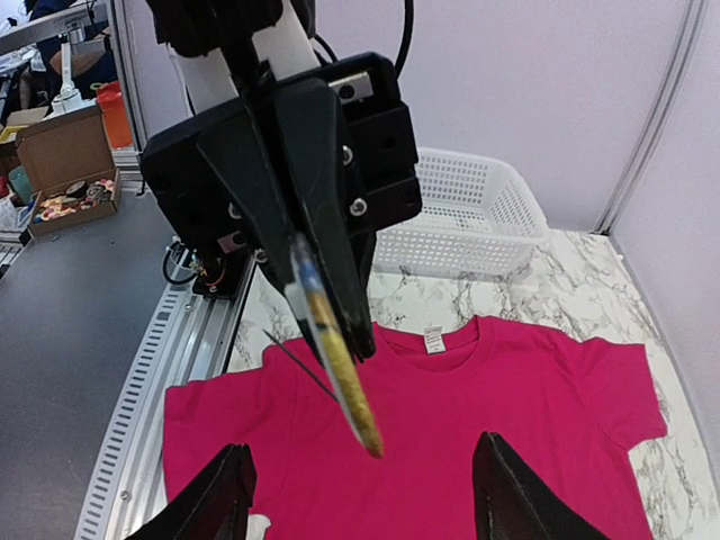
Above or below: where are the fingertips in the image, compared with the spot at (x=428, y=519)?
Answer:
Above.
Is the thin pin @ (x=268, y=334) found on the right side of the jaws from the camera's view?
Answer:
No.
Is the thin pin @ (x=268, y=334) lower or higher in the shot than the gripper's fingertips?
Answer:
Higher.
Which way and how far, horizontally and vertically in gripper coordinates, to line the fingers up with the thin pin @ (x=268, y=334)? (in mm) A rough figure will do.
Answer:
left 107, then down 207
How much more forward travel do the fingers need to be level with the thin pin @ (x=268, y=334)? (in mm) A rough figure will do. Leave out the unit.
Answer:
346
